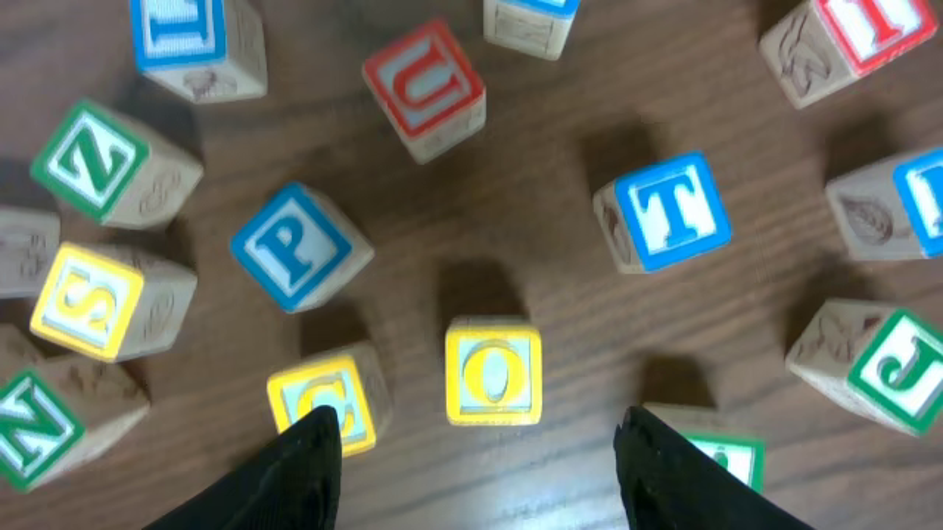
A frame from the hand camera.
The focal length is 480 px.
1. For alignment with the green block at x=90, y=161, would you move the gripper left or right?
left
2. If the end effector travels 2 inches straight along where it's pointed, does it stop short of the green block at x=90, y=161? (yes/no)
yes
3. What distance lies between the bare-wood cube at x=27, y=225 and the tips of the gripper in inches? Number only.
7.1
4. In this image, how far are the gripper's fingertips from the red-lettered cube at x=423, y=81 in inches? Number only.
4.3
5. how far to the yellow-framed cube at x=492, y=345 from the fingertips
[inches] Number only.
2.2
6. Up or down from the gripper's aim in the wrist cam: how far to the green block at x=90, y=161 in inches?
1.4 up
